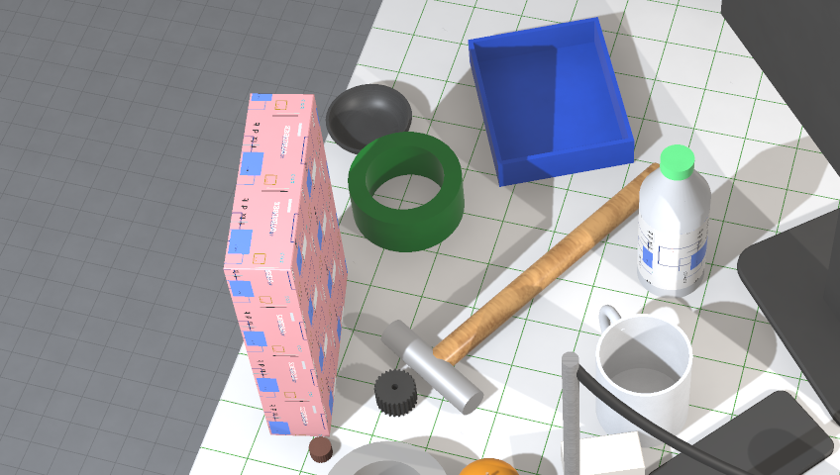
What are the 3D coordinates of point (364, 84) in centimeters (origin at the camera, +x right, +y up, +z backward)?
(-5.7, 15.5, -196.2)

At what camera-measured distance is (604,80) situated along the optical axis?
197.1cm

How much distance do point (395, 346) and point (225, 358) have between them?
98.2 cm

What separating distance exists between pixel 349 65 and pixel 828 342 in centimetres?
139.1

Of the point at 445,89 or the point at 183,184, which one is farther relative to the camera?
the point at 183,184

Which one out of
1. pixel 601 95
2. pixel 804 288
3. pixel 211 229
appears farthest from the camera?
pixel 211 229

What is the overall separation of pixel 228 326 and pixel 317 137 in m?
1.143

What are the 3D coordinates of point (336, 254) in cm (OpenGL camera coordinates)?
(-7.7, -1.6, -178.4)

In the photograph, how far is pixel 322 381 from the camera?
1.713m

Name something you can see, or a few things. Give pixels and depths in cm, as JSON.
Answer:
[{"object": "gear", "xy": [395, 393], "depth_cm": 175.9}, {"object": "box", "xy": [287, 263], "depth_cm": 154.0}]

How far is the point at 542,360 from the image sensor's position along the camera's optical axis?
1793mm

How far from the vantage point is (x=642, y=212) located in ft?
5.710

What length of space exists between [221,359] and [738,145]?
1047 mm

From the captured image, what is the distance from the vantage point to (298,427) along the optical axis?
1.754m

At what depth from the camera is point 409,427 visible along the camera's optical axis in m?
1.763

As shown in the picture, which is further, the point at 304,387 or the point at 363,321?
the point at 363,321

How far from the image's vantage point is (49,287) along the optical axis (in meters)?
2.827

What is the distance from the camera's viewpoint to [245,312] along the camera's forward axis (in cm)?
159.4
